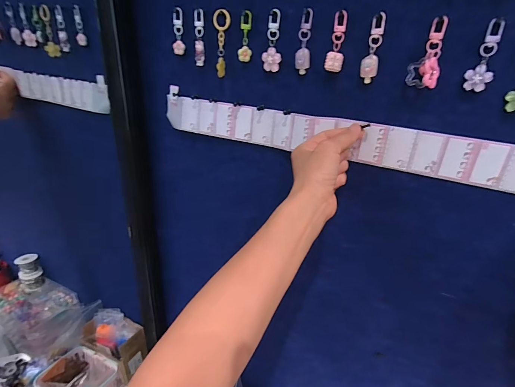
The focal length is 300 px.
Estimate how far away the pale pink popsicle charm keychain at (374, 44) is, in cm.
33.5
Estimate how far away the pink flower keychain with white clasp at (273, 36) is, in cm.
38.0
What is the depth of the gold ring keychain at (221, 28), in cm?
40.7
